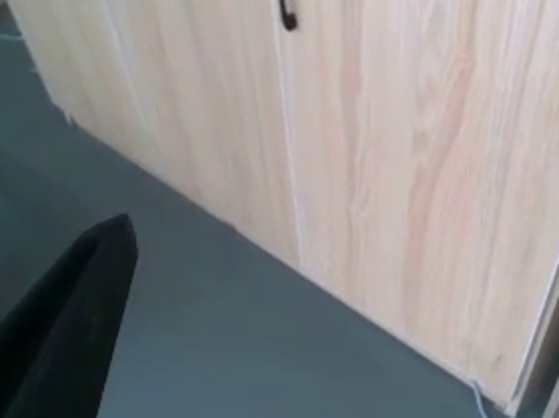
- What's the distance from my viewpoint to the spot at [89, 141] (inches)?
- 55.4 in
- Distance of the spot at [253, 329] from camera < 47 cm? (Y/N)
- N
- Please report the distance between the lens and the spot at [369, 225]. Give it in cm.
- 88.9 cm
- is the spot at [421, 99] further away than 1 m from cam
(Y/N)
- N
